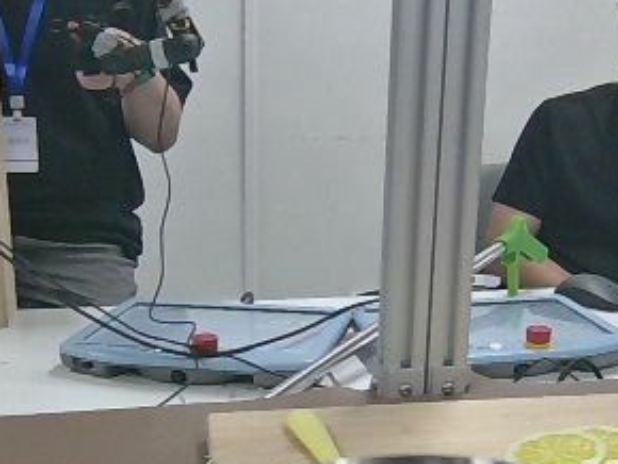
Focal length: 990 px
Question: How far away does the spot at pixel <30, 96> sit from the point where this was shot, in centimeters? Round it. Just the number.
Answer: 157

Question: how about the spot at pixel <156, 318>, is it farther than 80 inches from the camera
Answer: no

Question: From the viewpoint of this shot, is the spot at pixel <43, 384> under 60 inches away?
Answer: yes

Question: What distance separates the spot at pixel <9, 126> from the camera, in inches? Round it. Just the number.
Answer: 61

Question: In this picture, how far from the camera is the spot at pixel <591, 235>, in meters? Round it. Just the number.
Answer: 1.80

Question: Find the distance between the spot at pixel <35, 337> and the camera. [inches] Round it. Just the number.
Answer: 48

